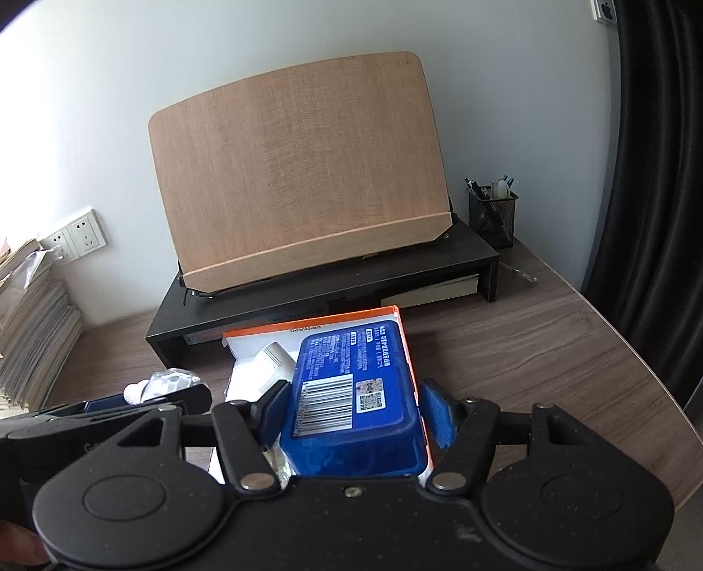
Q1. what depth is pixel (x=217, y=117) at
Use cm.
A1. 35.2 centimeters

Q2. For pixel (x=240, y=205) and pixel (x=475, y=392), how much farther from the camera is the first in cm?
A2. 7.1 centimeters

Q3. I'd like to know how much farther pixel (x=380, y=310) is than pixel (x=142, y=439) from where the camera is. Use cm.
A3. 32.1 centimeters

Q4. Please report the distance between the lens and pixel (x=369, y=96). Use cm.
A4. 36.5 centimeters

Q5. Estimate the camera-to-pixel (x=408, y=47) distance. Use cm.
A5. 40.0 centimeters

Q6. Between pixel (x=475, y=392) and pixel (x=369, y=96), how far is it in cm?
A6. 38.4 centimeters

